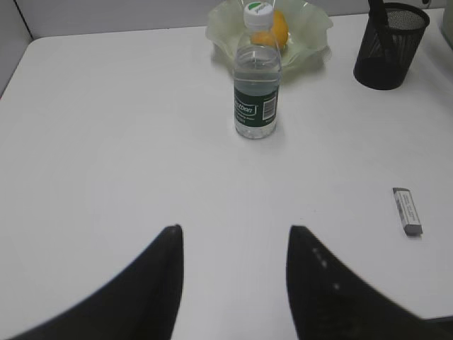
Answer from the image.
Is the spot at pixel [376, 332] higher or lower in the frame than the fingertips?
In the frame, the spot at pixel [376, 332] appears lower than the fingertips.

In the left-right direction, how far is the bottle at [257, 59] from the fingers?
About 3.0 cm to the right.

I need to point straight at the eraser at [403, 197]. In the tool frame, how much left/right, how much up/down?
It's 19.9 cm to the right and 11.1 cm down in the gripper's frame.

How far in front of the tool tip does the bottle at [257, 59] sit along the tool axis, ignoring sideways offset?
Approx. 31.4 cm.

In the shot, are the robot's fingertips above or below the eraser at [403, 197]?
In the shot, the robot's fingertips are below the eraser at [403, 197].

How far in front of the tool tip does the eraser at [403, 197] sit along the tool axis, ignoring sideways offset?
26.2 cm or so.

